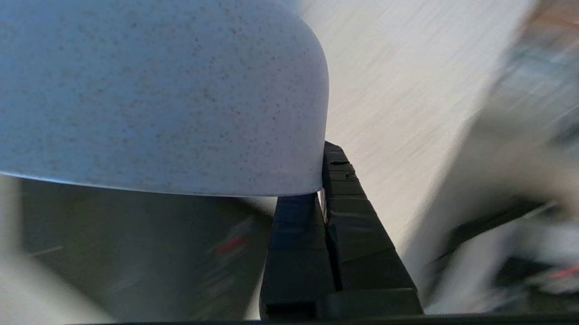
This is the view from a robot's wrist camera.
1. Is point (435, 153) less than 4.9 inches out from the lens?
nope
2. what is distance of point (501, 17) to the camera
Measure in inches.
I'd estimate 7.2 inches.
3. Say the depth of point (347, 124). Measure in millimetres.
Looks like 239 millimetres.
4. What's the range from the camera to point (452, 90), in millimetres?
Point (452, 90) sits about 203 millimetres away.
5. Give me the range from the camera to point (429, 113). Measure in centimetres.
Approximately 21.3 centimetres.
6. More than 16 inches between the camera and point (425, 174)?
nope
